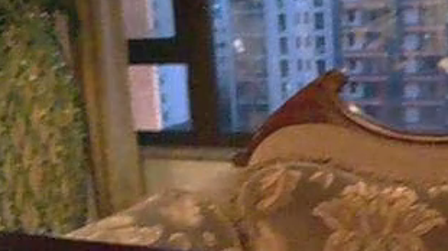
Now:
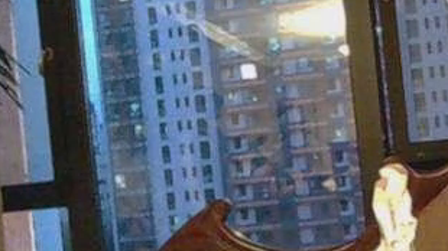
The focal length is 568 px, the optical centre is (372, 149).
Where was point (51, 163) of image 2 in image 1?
[173, 20]
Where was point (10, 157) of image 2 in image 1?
[135, 11]
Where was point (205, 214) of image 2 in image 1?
[318, 84]
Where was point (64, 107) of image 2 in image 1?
out of view
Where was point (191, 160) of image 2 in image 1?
[305, 30]
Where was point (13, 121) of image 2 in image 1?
out of view
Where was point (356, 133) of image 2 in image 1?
out of view
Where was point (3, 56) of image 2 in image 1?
out of view
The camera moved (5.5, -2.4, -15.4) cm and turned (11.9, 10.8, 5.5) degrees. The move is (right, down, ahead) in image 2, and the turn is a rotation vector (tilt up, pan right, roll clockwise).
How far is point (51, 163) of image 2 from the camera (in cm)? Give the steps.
In image 1: (173, 20)
Lens distortion: small
Without the rotation = (173, 20) rotated by (-11.9, -10.8, -5.5) degrees = (42, 160)
Disparity in x = 42 − 51 = -9 px, too small to triangulate
Depth by eye ≈ 255.8 cm
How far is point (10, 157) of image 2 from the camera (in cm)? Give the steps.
In image 1: (135, 11)
Lens distortion: too large to triangulate
Depth by eye ≈ 257.0 cm
